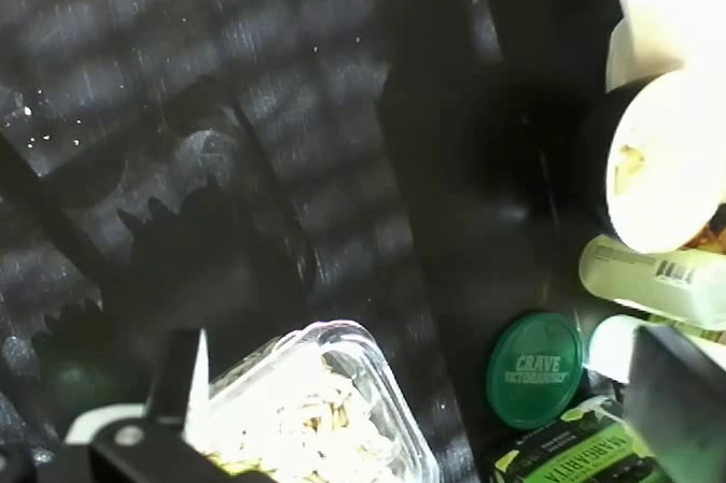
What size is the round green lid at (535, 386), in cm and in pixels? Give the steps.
True span ≈ 8.7 cm
Endpoints: (535, 311), (535, 429)
Span in the image = 429 - 311 = 118 px
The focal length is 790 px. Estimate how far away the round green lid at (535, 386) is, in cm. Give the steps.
Distance from the camera = focal length · true span / span in the image = 790 · 8.7 / 118 = 58.2 cm
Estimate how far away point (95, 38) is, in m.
0.38
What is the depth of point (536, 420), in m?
0.56
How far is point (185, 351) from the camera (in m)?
0.15
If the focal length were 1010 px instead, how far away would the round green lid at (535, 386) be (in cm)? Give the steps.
Distance from the camera = focal length · true span / span in the image = 1010 · 8.7 / 118 = 74.5 cm
